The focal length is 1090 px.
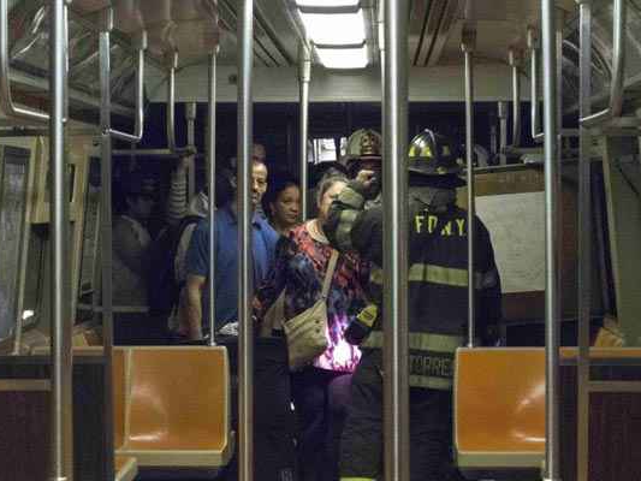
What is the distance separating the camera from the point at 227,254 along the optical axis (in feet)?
16.3

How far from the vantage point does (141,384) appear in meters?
4.41

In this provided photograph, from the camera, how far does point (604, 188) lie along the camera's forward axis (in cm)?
448

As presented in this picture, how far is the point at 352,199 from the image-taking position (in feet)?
12.8

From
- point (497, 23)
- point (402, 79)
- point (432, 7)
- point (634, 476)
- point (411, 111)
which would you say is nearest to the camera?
point (402, 79)

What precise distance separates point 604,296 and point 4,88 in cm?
348

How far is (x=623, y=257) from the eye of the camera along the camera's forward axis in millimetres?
4522

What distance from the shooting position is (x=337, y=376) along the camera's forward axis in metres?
4.67

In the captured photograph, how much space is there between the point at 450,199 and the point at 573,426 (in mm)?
974

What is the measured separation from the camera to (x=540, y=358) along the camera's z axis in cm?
428

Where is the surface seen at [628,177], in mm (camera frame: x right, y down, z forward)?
(1097, -225, 3881)

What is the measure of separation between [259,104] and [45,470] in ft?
12.4

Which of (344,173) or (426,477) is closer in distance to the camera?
(426,477)

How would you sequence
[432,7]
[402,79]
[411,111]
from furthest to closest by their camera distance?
[411,111], [432,7], [402,79]

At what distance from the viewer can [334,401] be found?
15.2 ft

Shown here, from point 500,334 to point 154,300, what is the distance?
69.9 inches

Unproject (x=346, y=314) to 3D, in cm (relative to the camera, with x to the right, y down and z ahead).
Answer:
(11, 31, 450)

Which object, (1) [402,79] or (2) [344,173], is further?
(2) [344,173]

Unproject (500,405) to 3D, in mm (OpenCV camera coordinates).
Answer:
(712, 653, 4304)

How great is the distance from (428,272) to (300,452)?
4.74 feet

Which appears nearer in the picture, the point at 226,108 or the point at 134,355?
the point at 134,355

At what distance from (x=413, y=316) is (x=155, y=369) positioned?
3.85 feet

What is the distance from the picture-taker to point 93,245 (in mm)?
4362
